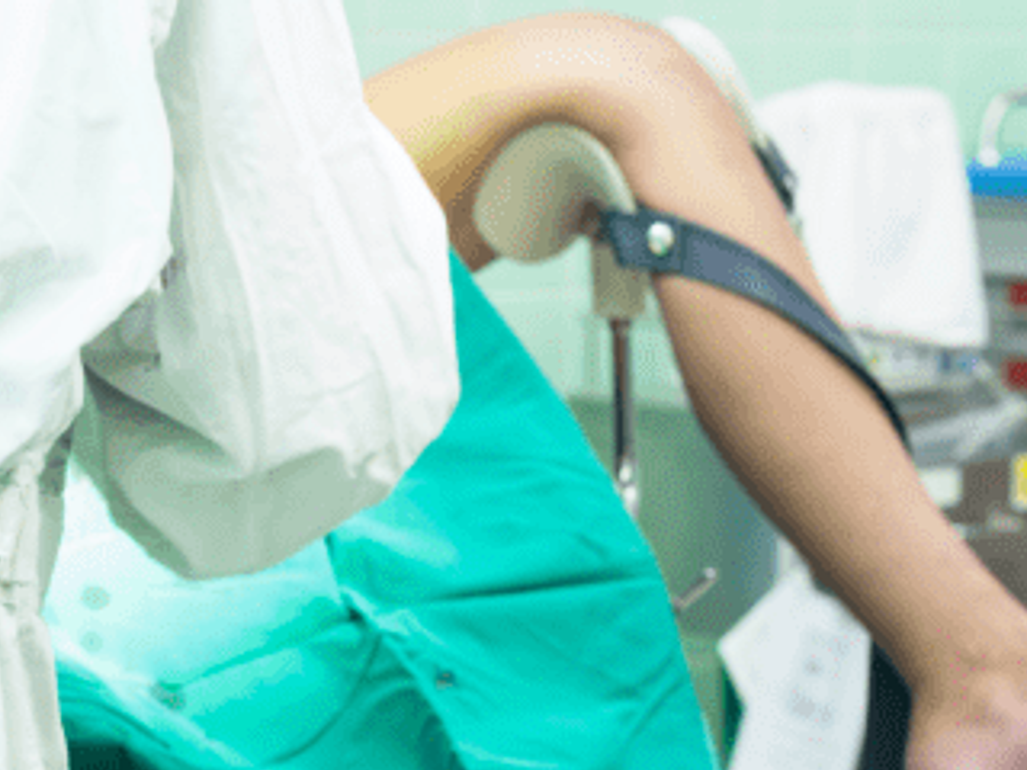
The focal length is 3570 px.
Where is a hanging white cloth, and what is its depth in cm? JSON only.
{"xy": [887, 210], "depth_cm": 400.3}
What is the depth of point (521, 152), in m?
2.76
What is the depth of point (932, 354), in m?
3.99
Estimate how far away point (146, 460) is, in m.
1.99
